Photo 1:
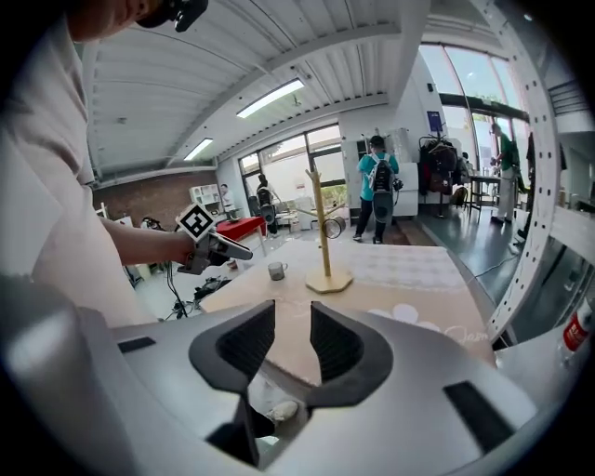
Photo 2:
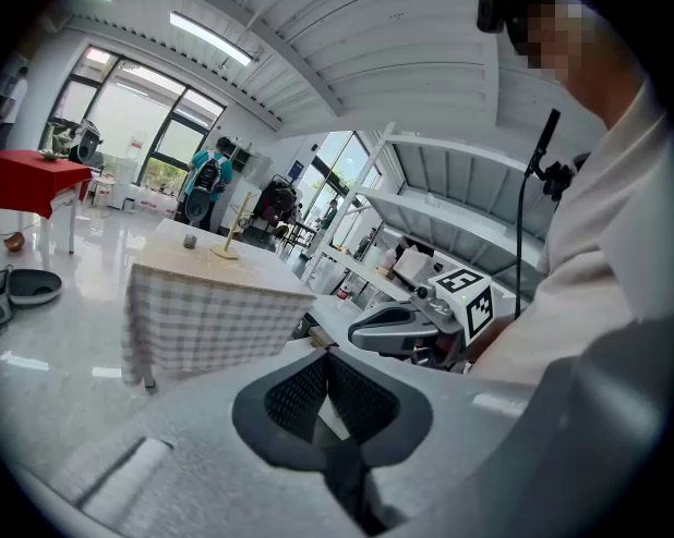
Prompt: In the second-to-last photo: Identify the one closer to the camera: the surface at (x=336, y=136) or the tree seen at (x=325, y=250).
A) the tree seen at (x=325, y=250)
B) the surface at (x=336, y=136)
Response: A

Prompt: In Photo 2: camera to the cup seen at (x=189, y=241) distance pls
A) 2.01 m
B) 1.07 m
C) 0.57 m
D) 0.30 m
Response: C

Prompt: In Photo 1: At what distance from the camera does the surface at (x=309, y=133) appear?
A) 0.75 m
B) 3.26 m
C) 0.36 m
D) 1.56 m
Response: B

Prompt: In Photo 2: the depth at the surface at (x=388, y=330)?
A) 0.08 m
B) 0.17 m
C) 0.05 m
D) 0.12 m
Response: B

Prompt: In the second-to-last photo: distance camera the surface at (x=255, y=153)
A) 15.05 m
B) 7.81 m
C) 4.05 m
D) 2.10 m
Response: C

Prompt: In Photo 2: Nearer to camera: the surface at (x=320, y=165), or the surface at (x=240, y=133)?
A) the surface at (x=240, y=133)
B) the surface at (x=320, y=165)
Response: A

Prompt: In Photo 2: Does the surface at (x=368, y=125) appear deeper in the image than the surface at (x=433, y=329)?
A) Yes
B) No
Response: A

